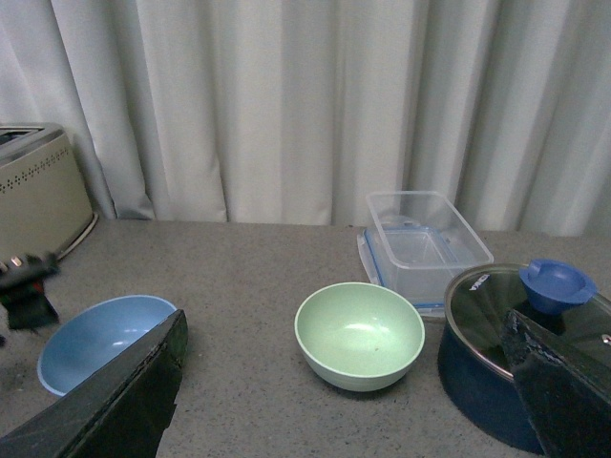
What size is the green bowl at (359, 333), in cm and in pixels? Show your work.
True span ≈ 12.9 cm
Edges: (305, 299), (408, 368)
Apparent span = sqrt((408 - 305)^2 + (368 - 299)^2) = 124 px
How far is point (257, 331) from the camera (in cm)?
46.2
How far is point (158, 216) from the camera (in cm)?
70.8
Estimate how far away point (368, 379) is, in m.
0.339
